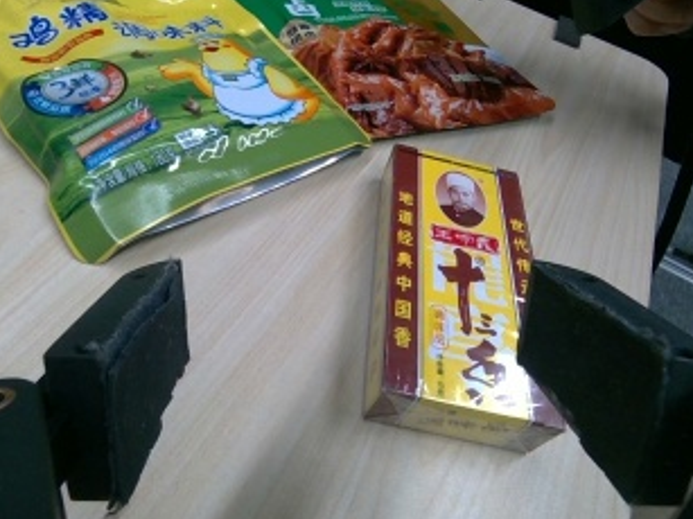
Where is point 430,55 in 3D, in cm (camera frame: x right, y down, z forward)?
(5.0, -12.4, 30.0)

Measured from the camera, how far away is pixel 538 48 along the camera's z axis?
1.220ft

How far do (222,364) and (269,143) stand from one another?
97mm

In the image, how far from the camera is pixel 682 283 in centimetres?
127.4

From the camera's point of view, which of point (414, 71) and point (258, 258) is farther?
point (414, 71)

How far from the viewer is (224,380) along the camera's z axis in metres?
0.160

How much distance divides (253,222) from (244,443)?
0.091 m

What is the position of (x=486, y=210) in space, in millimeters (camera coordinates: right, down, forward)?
(57, -20, 205)

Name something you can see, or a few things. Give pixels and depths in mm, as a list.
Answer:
- box [448, 294]: 173 mm

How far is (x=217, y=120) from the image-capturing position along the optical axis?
203 millimetres

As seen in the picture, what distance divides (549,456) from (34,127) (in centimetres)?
22.8

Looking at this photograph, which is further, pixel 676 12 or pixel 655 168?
pixel 655 168

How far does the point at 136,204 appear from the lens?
0.175 metres

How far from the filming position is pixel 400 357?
0.501 feet

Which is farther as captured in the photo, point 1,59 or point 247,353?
point 1,59

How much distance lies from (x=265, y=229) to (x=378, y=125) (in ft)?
0.303

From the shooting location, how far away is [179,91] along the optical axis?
0.677 ft

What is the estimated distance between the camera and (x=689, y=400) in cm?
6.7
